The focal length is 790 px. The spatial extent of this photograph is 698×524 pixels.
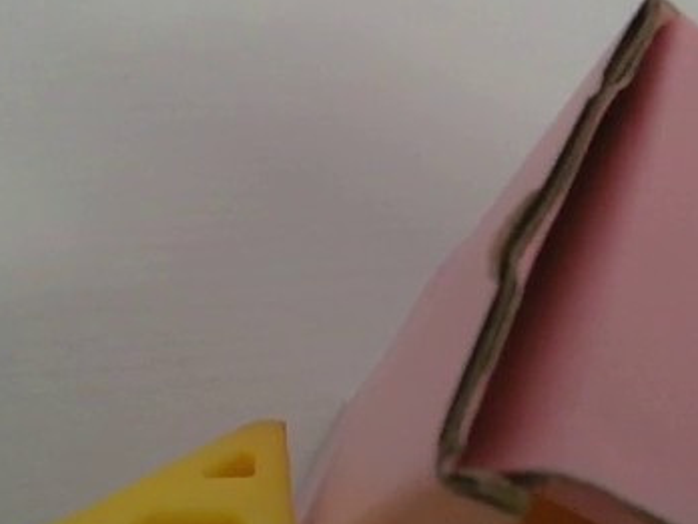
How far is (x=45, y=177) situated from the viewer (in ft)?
0.476

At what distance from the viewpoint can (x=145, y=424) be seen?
0.439 feet

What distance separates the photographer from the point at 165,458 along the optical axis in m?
0.133

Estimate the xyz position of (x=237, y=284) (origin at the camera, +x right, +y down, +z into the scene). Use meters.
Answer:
(-0.021, 0.004, 0.146)

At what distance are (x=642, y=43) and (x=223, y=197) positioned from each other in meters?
0.102

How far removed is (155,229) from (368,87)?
55 mm

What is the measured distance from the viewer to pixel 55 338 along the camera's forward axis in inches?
5.34

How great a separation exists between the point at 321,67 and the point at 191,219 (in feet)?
0.149

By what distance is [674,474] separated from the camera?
4.7 centimetres

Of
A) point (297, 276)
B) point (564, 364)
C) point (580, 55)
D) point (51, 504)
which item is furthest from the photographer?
point (580, 55)

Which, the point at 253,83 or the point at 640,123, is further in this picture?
the point at 253,83

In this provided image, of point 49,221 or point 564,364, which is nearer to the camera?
point 564,364

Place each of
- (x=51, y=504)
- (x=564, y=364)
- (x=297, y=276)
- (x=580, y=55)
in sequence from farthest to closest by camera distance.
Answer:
(x=580, y=55) > (x=297, y=276) > (x=51, y=504) > (x=564, y=364)

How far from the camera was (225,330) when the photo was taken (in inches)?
5.60

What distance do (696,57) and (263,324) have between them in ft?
0.322

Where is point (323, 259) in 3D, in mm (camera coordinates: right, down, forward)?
(-5, -1, 151)

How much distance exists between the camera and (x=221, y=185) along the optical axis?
0.499 ft

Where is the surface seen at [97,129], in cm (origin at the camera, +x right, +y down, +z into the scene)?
(-4.9, -2.6, 15.1)

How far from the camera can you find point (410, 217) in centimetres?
15.8

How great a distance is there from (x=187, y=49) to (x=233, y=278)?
52 millimetres

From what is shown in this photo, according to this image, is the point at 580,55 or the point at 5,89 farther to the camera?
the point at 580,55

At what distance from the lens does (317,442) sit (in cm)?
13.8
